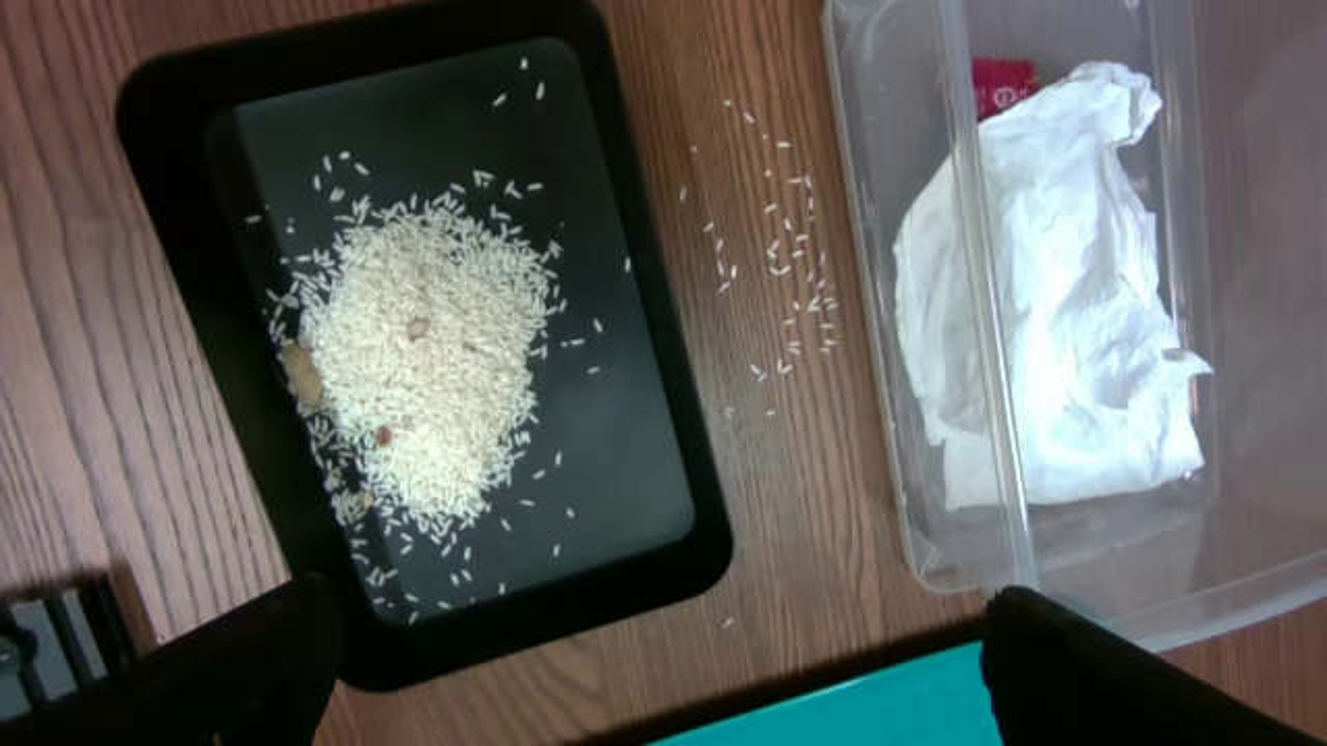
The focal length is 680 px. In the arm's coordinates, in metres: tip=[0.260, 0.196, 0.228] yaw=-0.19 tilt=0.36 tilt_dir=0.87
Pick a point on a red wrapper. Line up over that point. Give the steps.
Red wrapper: pixel (1006, 81)
Going straight down, the gripper lands at: (575, 375)
Offset right in the picture ≈ 0.185 m
Offset up in the picture ≈ 0.133 m
Picture right, in the arm's axes = (cos(yaw), sin(yaw)) = (cos(-0.19), sin(-0.19)) = (0.982, -0.189)
Picture up, in the arm's axes = (-sin(yaw), cos(yaw)) = (0.189, 0.982)
Move = offset right × picture right + offset up × picture up = 0.185 × (0.982, -0.189) + 0.133 × (0.189, 0.982) = (0.207, 0.096) m
New position = tip + move = (0.260, 0.196) + (0.207, 0.096) = (0.467, 0.292) m
Length of the move = √(0.207² + 0.096²) = 0.228 m
Already lined up (within 0.02 m)? 0.228 ≥ 0.02, so no
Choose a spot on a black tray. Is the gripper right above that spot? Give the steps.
Black tray: pixel (376, 83)
Going straight down, the gripper lands at: (575, 375)
Offset right in the picture ≈ -0.085 m
Offset up in the picture ≈ 0.129 m
Picture right, in the arm's axes = (cos(yaw), sin(yaw)) = (cos(-0.19), sin(-0.19)) = (0.982, -0.189)
Picture up, in the arm's axes = (-sin(yaw), cos(yaw)) = (0.189, 0.982)
Move = offset right × picture right + offset up × picture up = -0.085 × (0.982, -0.189) + 0.129 × (0.189, 0.982) = (-0.059, 0.143) m
New position = tip + move = (0.260, 0.196) + (-0.059, 0.143) = (0.201, 0.339) m
Length of the move = √((-0.059)² + 0.143²) = 0.155 m
Lined up (within 0.02 m)? 0.155 ≥ 0.02, so no
